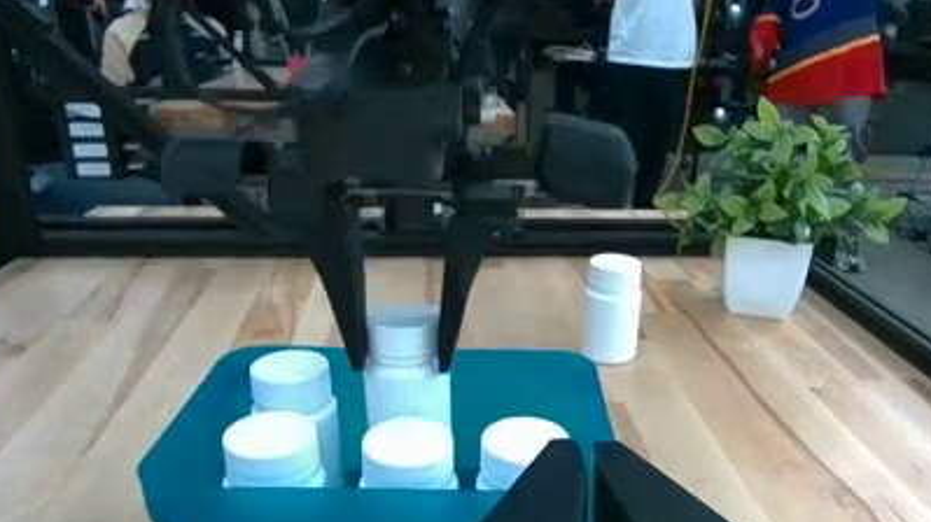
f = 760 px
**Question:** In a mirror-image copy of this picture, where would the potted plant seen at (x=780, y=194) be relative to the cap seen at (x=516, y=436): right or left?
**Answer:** left

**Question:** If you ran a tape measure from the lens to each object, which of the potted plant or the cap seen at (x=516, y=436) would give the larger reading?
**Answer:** the potted plant

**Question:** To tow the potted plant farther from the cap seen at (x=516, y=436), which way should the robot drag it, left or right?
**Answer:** right

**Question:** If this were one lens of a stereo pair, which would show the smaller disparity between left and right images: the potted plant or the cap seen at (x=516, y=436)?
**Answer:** the potted plant

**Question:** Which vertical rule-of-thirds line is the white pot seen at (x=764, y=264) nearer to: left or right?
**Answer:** right

